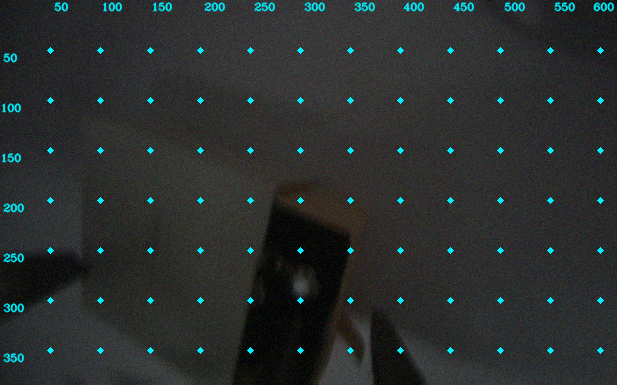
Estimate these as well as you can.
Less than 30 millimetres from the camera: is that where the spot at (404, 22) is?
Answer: no
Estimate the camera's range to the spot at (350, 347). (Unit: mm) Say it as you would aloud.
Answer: one hundred four millimetres
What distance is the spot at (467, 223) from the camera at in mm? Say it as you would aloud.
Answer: eighty-four millimetres
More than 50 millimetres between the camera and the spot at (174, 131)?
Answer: yes
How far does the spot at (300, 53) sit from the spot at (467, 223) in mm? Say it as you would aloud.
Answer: ninety-six millimetres
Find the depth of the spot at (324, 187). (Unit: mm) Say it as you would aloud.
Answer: one hundred millimetres
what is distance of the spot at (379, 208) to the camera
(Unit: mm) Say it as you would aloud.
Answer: ninety-three millimetres
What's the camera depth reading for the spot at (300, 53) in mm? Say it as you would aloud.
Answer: ninety-five millimetres
